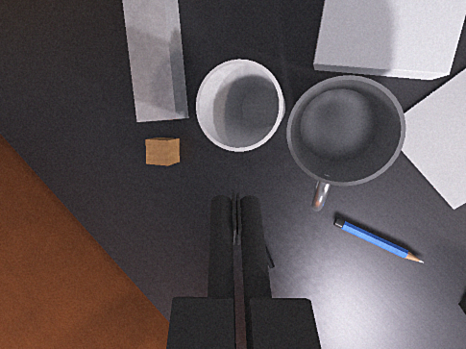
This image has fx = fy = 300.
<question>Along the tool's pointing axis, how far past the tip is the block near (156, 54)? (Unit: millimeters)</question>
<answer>About 238 mm, forward only.</answer>
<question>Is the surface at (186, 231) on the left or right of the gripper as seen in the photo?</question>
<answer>left</answer>
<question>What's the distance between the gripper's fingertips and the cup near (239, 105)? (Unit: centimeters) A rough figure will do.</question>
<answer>Around 21 cm, I'd say.</answer>
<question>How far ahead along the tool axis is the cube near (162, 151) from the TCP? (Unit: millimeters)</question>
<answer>Looks like 182 mm.</answer>
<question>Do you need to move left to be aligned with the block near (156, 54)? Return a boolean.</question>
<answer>True</answer>
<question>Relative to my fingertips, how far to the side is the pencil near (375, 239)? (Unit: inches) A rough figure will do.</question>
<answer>It comes to 6 in to the right.</answer>
